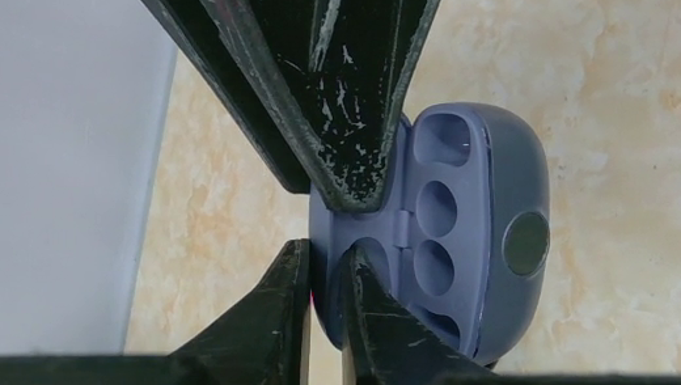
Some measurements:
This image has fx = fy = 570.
(1) How far is point (524, 299) from where the picture was taken (m)?
Solution: 0.138 m
(2) I'd like the distance from the camera to the charging case at (473, 233). Give it in m.
Solution: 0.130 m
(3) Is point (280, 36) less than 0.08 m away from where the picture was taken? (yes/no)
Solution: no
(4) Quick sanity check: point (478, 146) more than 0.1 m out from the camera? (yes/no)
Solution: yes
(5) Let me know whether point (140, 337) is farther from the camera than 0.9 m. (yes/no)
Solution: no
(6) Which of the two, point (439, 153) or point (271, 83), is further from the camera?
Solution: point (439, 153)
(7) Tell me the distance from the viewpoint to point (527, 149). Give it in m.
Solution: 0.136 m
